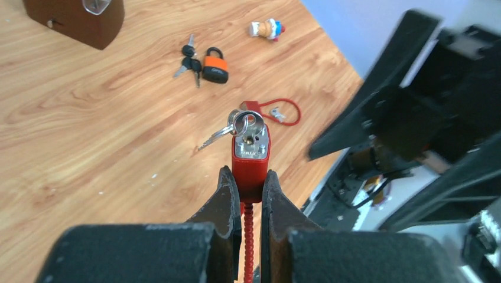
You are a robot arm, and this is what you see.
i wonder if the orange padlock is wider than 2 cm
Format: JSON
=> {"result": true}
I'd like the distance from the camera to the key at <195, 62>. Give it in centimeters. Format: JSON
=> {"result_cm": 45.6}
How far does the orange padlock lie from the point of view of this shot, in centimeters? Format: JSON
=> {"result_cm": 45.0}
